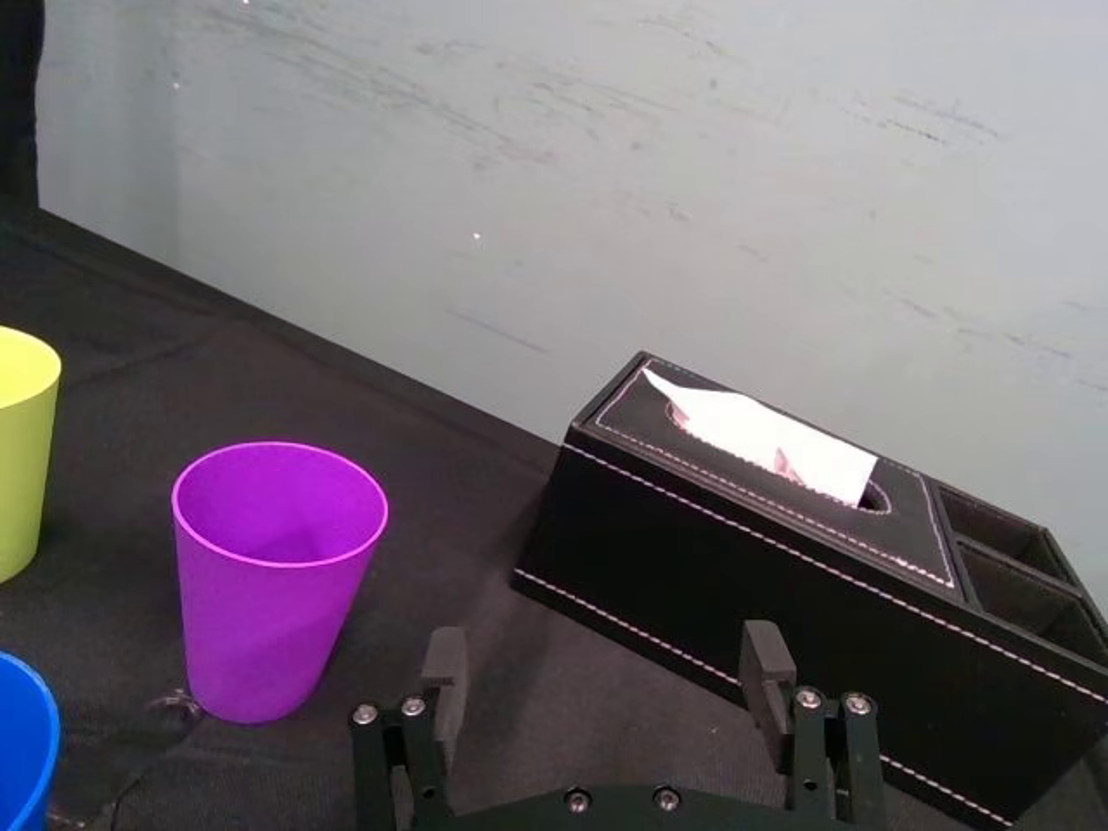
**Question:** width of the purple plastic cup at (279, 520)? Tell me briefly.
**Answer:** 5.3 cm, roughly.

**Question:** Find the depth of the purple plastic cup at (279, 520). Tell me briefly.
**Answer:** It's 24.9 cm away.

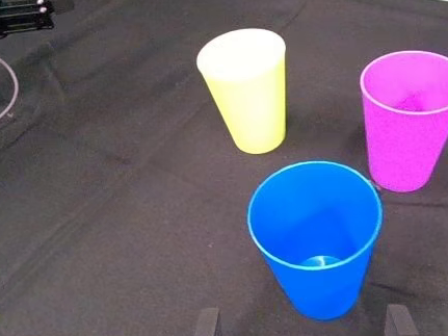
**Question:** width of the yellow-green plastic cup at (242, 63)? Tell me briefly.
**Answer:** 5.5 cm, roughly.

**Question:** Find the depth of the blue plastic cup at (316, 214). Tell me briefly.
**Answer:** It's 23.9 cm away.

